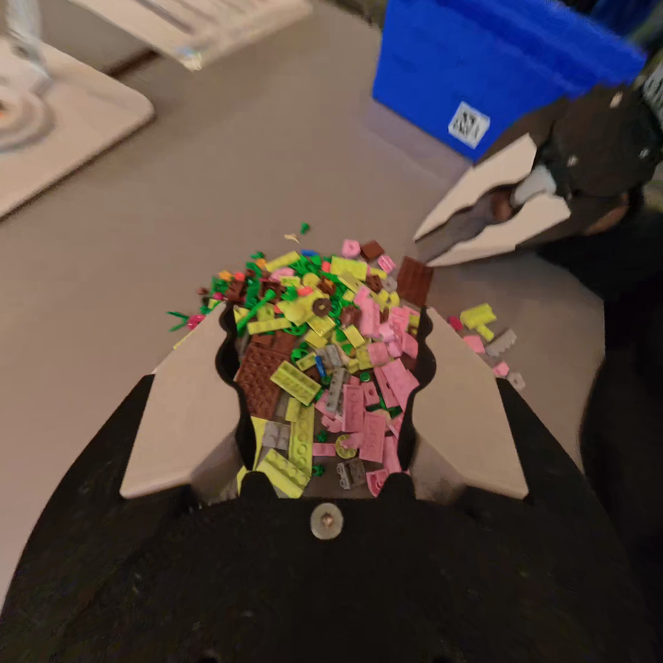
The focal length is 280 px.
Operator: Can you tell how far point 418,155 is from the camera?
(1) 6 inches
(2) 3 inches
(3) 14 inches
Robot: 3
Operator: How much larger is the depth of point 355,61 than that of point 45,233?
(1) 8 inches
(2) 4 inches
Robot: 1
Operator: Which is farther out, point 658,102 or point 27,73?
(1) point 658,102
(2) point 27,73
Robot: 2
